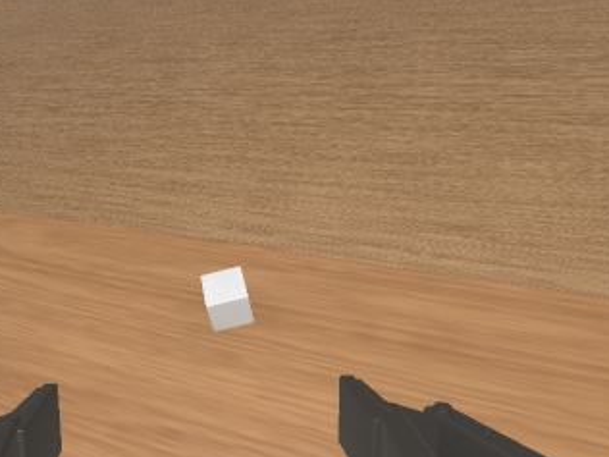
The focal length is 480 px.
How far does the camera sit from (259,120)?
7.269 ft

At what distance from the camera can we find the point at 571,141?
191.8 centimetres

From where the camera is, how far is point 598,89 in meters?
2.13

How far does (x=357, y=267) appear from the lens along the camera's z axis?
322 mm

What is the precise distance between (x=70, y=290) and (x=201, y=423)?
0.489 feet

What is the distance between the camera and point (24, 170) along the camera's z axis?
2100mm

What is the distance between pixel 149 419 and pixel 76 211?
6.014 feet

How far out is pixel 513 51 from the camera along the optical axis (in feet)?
7.94

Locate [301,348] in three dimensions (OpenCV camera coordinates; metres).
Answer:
(-0.004, 0.070, 0.279)

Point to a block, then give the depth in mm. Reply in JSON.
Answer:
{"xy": [226, 299], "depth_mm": 275}

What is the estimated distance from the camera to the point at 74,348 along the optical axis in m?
0.28

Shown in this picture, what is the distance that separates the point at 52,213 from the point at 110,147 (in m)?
0.47

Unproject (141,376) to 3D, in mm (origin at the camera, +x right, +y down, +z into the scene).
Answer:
(-99, 89, 267)

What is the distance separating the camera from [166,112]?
2.35 meters
